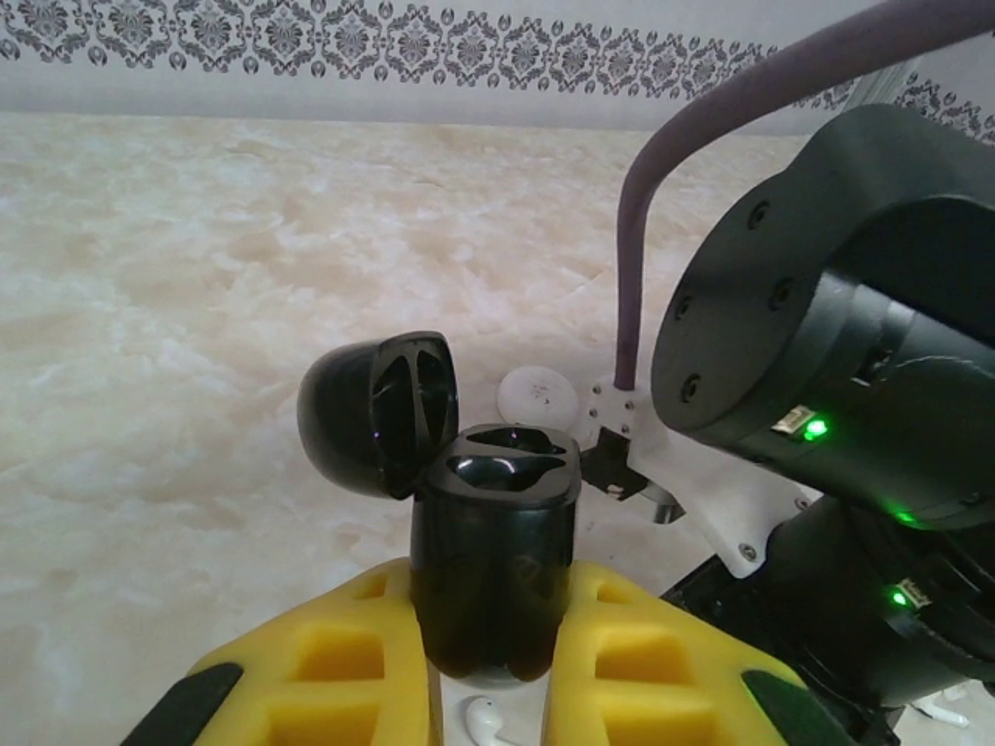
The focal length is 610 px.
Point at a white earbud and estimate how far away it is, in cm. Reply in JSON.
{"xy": [490, 718], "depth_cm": 25.8}
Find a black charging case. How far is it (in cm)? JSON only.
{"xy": [495, 536], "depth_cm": 6.7}
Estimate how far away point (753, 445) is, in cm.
11.4
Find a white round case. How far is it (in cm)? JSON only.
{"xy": [537, 389], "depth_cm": 37.0}
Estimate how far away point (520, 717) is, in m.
0.26
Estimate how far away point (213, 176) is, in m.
0.49
